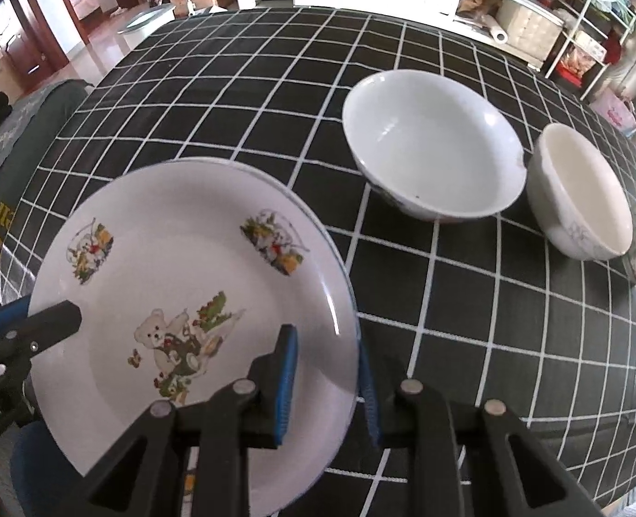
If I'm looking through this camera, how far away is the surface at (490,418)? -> Its depth is about 6 cm.
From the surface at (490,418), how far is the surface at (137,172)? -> 18 cm or so.
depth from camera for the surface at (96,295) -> 13 cm or so.
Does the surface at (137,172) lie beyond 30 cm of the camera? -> No
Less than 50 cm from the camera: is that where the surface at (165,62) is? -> Yes
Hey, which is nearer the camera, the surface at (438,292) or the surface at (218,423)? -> the surface at (218,423)
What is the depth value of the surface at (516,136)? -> The surface at (516,136) sits about 13 cm away.
